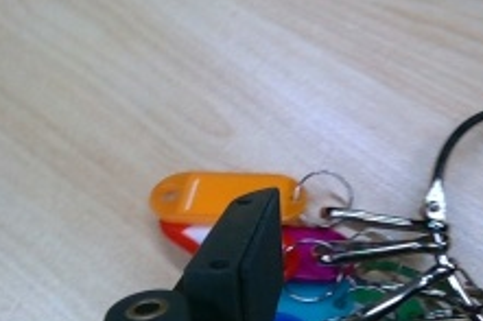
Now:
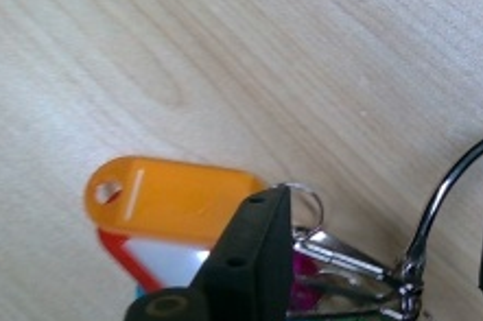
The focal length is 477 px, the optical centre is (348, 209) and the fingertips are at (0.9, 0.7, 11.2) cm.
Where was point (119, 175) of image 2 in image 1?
[178, 184]
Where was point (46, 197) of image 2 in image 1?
[113, 213]
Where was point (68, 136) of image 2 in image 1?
[136, 165]
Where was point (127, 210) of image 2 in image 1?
[186, 205]
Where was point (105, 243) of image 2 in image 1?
[166, 231]
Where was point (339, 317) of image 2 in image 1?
[383, 257]
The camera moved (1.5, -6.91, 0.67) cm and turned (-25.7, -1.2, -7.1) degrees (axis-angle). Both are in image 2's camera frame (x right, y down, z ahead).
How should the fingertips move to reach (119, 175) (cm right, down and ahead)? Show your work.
In image 1: (178, 184)
Lens distortion: small
Without the rotation = (178, 184) rotated by (25.7, 1.2, 7.1) degrees = (185, -75)
Parallax in y = -75 - 175 = -250 px
Pixels from centre = -75 - 209 = -284 px
Depth = (focal length * move down - pixels from centre * move ahead) / parallax = (477 * (-6.91) - (-284) * 0.67) / (-250) = (-3296.07 - (-190.28)) / (-250) = -3105.79 / (-250) = 12.4 cm
Right of the camera = (x - centre x) * depth / focal length = (119 - 348) * 12.4 / 477 = -6.0 cm
Down from the camera = (y - centre y) * depth / focal length = (175 - 209) * 12.4 / 477 = -0.9 cm
Offset = (right, down, depth) - fingertips = (-6.0, -0.9, 12.4) - (0.9, 0.7, 11.2) = (-6.9, -1.6, 1.2) cm
Between the fingers? no
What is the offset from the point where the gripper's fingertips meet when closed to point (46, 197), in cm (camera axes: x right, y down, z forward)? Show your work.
In image 1: (113, 213)
Lens distortion: small
Without the rotation = (113, 213) rotated by (25.7, 1.2, 7.1) degrees = (114, -48)
Parallax in y = -48 - 197 = -245 px
Pixels from centre = -48 - 209 = -257 px
Depth = (focal length * move down - pixels from centre * move ahead) / parallax = (477 * (-6.91) - (-257) * 0.67) / (-245) = (-3296.07 - (-172.19)) / (-245) = -3123.88 / (-245) = 12.8 cm
Right of the camera = (x - centre x) * depth / focal length = (46 - 348) * 12.8 / 477 = -8.1 cm
Down from the camera = (y - centre y) * depth / focal length = (197 - 209) * 12.8 / 477 = -0.3 cm
Offset = (right, down, depth) - fingertips = (-8.1, -0.3, 12.8) - (0.9, 0.7, 11.2) = (-9.0, -1.0, 1.6) cm
Between the fingers? no
